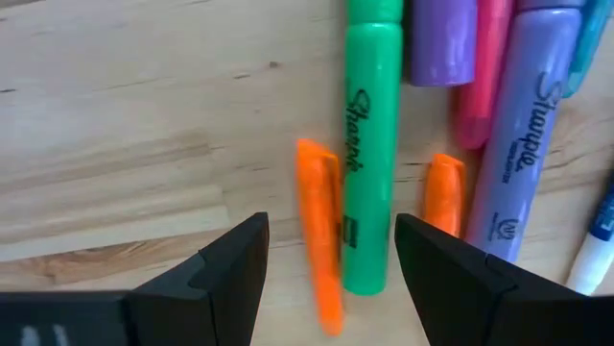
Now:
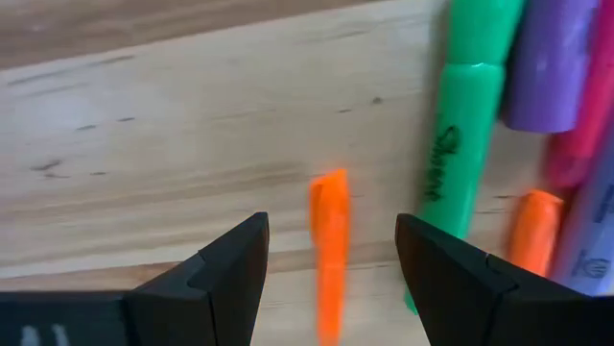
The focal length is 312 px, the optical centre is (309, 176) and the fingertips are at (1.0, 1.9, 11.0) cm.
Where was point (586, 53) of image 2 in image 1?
[474, 3]
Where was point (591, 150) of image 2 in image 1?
[488, 109]
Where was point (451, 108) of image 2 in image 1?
[357, 70]
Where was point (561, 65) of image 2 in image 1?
[453, 19]
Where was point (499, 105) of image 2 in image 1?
[402, 64]
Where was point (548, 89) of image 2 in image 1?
[443, 44]
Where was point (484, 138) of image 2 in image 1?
[392, 101]
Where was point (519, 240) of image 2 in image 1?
[430, 207]
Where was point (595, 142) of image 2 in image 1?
[491, 100]
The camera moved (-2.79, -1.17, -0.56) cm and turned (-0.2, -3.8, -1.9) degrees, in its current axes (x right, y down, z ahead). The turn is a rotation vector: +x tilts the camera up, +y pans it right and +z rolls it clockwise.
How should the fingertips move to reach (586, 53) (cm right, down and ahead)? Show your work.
Same point in image 1: (474, 3)
Lens distortion: small
Corrected for the turn = (474, 3) rotated by (0.2, 3.8, 1.9) degrees = (508, 1)
Disparity in x = 508 − 586 = -78 px
Pixels from centre = 508 − 309 = 199 px
Depth = (focal length × move right − pixels from centre × move ahead) / disparity = (312 × (-2.79) − 199 × (-0.56)) / (-78) = (-870.48 − (-111.44)) / (-78) = -759.04 / (-78) = 9.7 cm
Right of the camera ≈ 8.8 cm
Down from the camera ≈ -3.9 cm
From the fingertips = (right, down, depth) − fingertips = (8.8, -3.9, 9.7) − (1.0, 1.9, 11.0) = (7.8, -5.8, -1.3) cm
Between the fingers? no
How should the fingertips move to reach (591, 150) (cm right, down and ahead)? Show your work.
Same point in image 1: (488, 109)
Lens distortion: small
Corrected for the turn = (488, 109) rotated by (0.2, 3.8, 1.9) degrees = (519, 112)
Disparity in x = 519 − 591 = -72 px
Pixels from centre = 519 − 309 = 210 px
Depth = (focal length × move right − pixels from centre × move ahead) / disparity = (312 × (-2.79) − 210 × (-0.56)) / (-72) = (-870.48 − (-117.6)) / (-72) = -752.88 / (-72) = 10.5 cm
Right of the camera = (x − centre x) × depth / focal length = (591 − 309) × 10.5 / 312 = 9.5 cm
Down from the camera = (y − centre y) × depth / focal length = (150 − 176) × 10.5 / 312 = -0.9 cm
From the fingertips = (right, down, depth) − fingertips = (9.5, -0.9, 10.5) − (1.0, 1.9, 11.0) = (8.5, -2.8, -0.5) cm
Between the fingers? no
